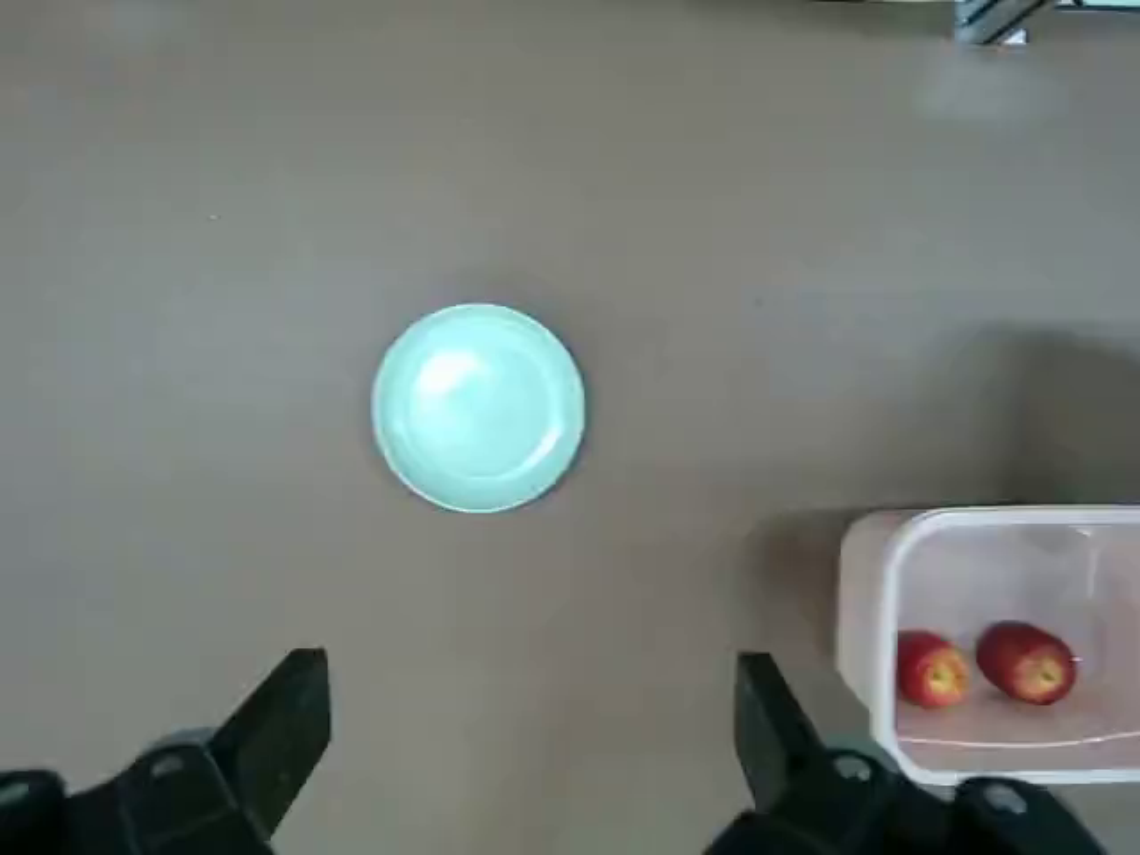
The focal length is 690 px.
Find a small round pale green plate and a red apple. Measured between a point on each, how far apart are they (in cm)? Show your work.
Small round pale green plate: at (476, 390), depth ≈ 67.2 cm
Red apple: at (1023, 659), depth ≈ 66.3 cm
Offset across the image ≈ 59.0 cm
Depth offset = 67.2 - 66.3 = 0.9 cm
Straight-line distance = sqrt(offset across the image^2 + depth offset^2) = sqrt(59.0^2 + 0.9^2) = 59.0 cm
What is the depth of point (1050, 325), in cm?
71.2
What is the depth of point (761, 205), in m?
0.688
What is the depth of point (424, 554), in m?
0.686
